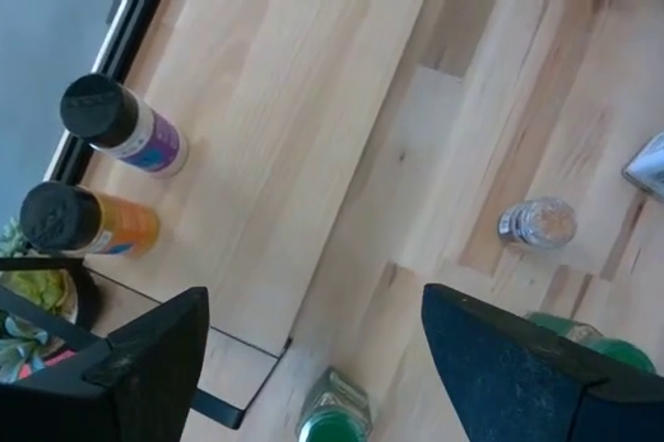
(1) After going 8 cm forward, am I still short of the orange-filled jar at (80, 222)? Yes or no?
Solution: yes
(2) After going 20 cm forward, am I still short of the purple-labelled jar at (108, 116)? Yes or no?
Solution: no
(3) Which way should you move, and how far in each direction, so you point directly at the purple-labelled jar at (108, 116) (cm)? A rough figure will do.
Solution: left by 11 cm / up by 4 cm
